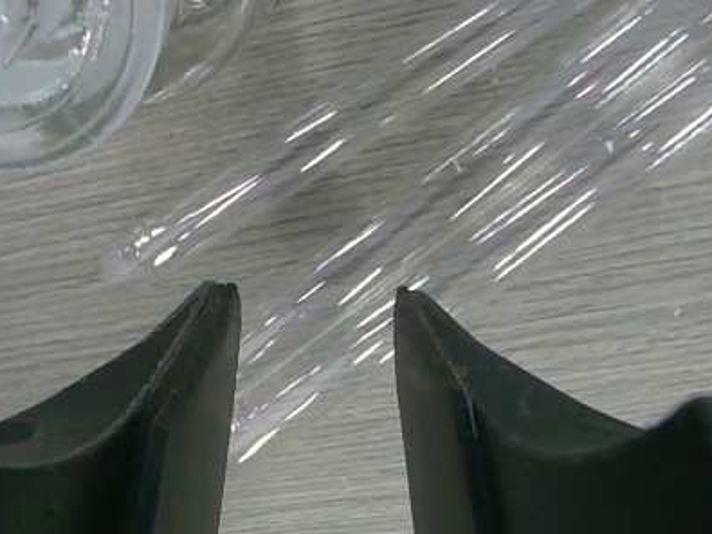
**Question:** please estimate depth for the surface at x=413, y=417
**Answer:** 11.8 cm

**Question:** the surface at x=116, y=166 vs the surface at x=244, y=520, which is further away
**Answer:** the surface at x=244, y=520

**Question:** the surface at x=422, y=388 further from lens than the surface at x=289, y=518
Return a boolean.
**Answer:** false

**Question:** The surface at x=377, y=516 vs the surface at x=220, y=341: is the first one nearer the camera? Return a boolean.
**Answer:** false

